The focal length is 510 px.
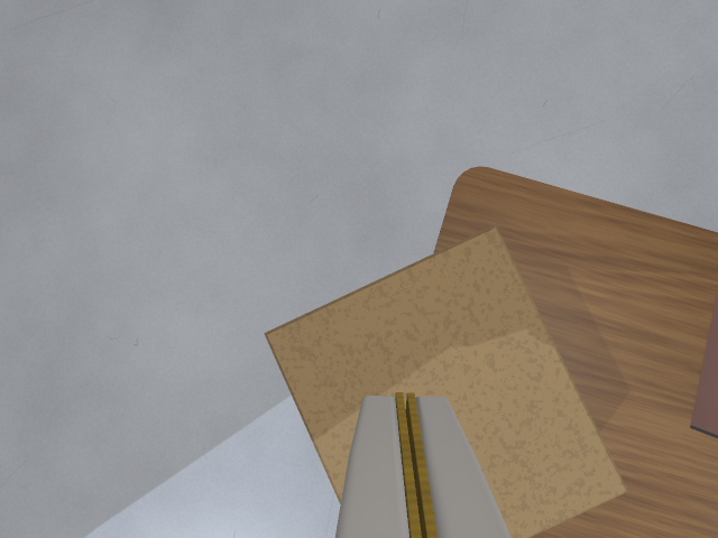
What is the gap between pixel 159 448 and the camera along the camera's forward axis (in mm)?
161

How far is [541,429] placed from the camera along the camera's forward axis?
126 mm

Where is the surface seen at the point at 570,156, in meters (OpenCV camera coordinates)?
(0.068, -0.036, 0.163)

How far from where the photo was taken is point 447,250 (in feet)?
0.429

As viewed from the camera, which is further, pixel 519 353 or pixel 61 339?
pixel 61 339

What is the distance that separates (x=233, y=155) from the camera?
167 millimetres

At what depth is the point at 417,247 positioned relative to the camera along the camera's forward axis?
6.39 inches

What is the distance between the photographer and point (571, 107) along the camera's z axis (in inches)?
6.45

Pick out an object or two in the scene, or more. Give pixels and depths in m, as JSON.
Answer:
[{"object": "box", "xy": [467, 358], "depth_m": 0.129}]

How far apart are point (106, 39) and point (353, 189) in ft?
0.325

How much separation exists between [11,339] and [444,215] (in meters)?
0.146

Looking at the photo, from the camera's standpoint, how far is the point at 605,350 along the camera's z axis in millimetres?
157

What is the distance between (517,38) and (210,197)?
0.113 metres

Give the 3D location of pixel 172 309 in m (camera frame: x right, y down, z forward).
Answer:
(-0.060, 0.013, 0.164)

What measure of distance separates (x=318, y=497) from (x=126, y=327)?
81mm

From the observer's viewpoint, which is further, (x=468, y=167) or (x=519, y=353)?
(x=468, y=167)

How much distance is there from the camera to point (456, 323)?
5.09 inches
